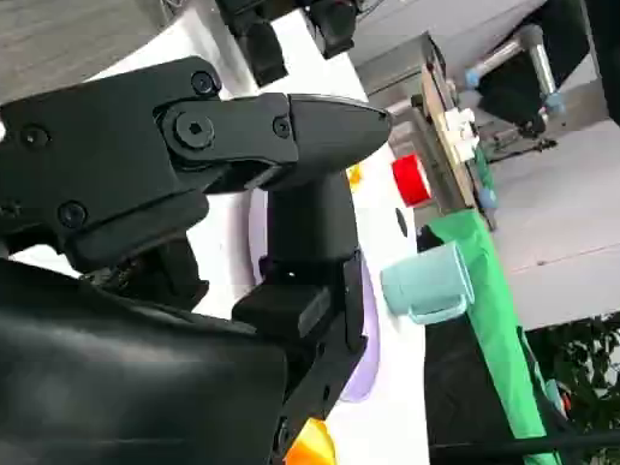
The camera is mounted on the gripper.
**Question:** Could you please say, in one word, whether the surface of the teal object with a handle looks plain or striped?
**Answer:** Plain

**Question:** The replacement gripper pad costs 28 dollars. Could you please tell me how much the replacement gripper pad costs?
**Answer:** The replacement gripper pad costs 28 dollars.

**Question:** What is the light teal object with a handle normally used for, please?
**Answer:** Holding drinks

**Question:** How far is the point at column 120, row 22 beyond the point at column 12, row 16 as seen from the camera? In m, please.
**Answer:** 0.309 meters.

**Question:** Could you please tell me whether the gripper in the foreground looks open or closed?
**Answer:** It looks closed

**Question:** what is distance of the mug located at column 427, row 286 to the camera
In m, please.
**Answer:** 0.560 meters from the camera.

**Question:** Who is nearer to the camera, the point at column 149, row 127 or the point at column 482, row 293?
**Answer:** The point at column 149, row 127 is the nearer one.

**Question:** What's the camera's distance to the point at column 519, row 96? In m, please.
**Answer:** Depth: 2.310 meters.

